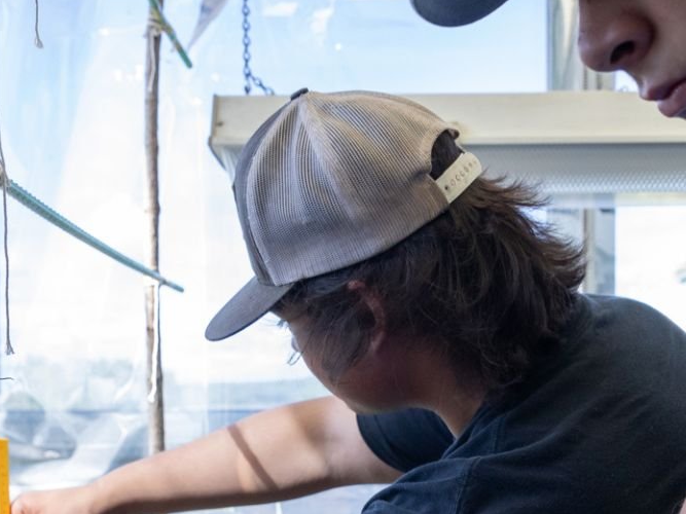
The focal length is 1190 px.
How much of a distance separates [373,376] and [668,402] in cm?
29

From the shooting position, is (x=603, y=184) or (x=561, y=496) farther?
(x=603, y=184)

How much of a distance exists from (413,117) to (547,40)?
96cm

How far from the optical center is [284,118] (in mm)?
1244

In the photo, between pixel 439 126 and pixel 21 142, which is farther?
pixel 21 142

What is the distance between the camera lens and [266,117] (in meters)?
1.47

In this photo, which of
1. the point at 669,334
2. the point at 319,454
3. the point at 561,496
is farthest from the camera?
the point at 319,454

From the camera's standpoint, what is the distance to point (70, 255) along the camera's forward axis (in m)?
1.99

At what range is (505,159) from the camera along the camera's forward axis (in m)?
1.62

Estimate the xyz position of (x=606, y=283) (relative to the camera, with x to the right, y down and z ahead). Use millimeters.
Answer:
(480, 48, 2124)

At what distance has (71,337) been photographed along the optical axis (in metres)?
2.01

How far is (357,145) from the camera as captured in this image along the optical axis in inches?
45.9

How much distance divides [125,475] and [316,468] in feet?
0.82

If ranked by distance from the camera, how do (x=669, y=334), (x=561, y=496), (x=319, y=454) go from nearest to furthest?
(x=561, y=496), (x=669, y=334), (x=319, y=454)

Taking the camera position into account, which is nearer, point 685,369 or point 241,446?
point 685,369

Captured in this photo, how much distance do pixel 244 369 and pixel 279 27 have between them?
612 millimetres

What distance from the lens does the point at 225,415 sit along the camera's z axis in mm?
2143

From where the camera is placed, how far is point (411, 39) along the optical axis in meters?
2.12

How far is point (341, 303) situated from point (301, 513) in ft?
3.57

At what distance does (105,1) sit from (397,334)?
1.07 metres

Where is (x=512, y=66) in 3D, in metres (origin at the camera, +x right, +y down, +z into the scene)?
(0.30, -0.34, 2.11)

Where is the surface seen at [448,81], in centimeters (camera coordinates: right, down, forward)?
(19, -31, 211)

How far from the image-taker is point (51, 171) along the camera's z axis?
197 centimetres
